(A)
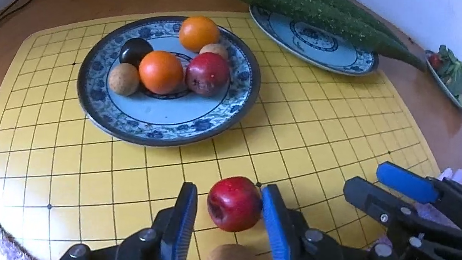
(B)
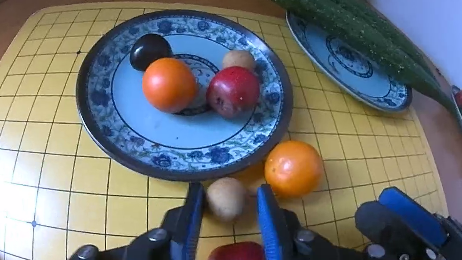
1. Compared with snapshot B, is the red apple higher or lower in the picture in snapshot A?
Lower
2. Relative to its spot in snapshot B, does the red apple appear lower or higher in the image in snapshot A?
Lower
